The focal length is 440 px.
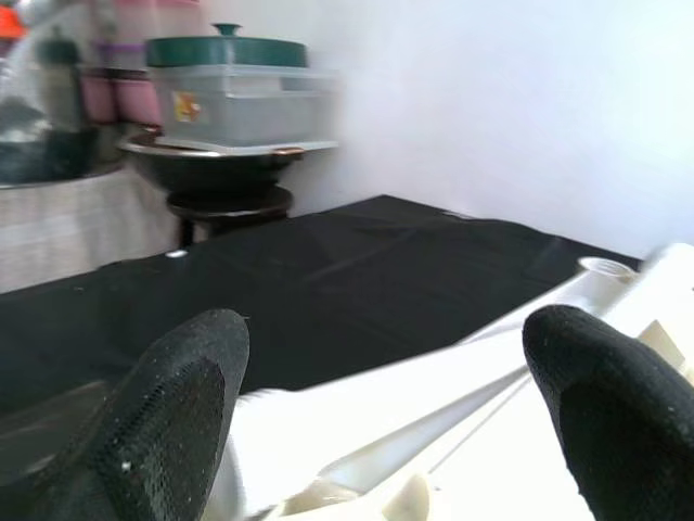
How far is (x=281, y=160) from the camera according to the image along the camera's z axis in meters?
0.797

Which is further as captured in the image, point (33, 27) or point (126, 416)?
point (33, 27)

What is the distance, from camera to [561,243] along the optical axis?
0.641 metres

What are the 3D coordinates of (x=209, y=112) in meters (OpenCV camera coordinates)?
(-0.243, -0.241, 0.751)

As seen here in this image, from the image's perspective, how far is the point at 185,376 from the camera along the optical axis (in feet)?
0.230

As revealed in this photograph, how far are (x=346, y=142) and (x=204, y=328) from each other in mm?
821

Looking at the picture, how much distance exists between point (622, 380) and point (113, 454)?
0.075 meters

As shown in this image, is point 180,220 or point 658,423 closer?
point 658,423

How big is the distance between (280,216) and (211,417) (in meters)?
0.800

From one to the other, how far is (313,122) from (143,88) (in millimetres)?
363

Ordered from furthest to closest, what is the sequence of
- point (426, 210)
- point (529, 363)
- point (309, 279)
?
1. point (426, 210)
2. point (309, 279)
3. point (529, 363)

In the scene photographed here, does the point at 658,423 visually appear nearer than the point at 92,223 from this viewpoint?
Yes

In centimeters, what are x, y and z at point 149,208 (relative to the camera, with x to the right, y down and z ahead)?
(-46.7, -10.2, 100.8)

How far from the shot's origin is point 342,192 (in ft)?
2.941

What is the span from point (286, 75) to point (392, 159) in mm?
241

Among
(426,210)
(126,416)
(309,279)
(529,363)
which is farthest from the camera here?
(426,210)

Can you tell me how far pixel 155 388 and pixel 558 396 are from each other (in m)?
0.072

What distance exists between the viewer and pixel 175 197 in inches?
31.86

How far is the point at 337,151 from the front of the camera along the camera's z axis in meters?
0.885

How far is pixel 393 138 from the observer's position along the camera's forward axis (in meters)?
0.814

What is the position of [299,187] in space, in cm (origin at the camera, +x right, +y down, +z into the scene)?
(-11.3, -14.4, 95.9)

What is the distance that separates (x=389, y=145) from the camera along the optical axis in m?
0.820

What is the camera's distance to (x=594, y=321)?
0.275 ft
